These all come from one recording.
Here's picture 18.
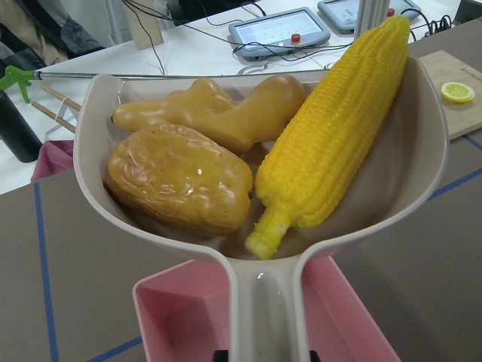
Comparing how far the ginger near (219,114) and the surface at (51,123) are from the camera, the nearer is the ginger near (219,114).
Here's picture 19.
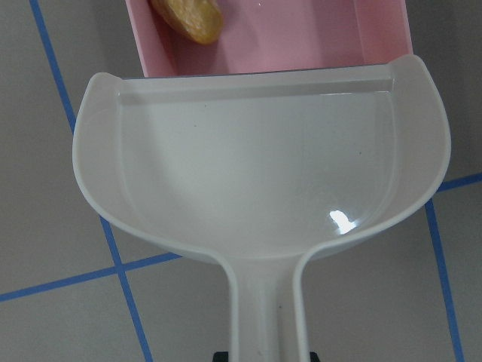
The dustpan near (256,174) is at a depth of 237 millimetres.
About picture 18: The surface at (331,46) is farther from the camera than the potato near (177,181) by 952 millimetres.
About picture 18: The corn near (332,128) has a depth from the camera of 191 millimetres.
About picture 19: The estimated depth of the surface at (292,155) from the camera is 241 millimetres.
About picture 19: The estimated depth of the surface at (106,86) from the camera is 233 millimetres.
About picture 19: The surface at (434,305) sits 443 millimetres from the camera.
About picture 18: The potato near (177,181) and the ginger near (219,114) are 55 millimetres apart.
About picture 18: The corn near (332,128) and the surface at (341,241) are 71 millimetres apart.
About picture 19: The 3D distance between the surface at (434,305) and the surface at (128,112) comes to 431 millimetres.
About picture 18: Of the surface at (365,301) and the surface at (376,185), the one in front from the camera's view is the surface at (376,185).
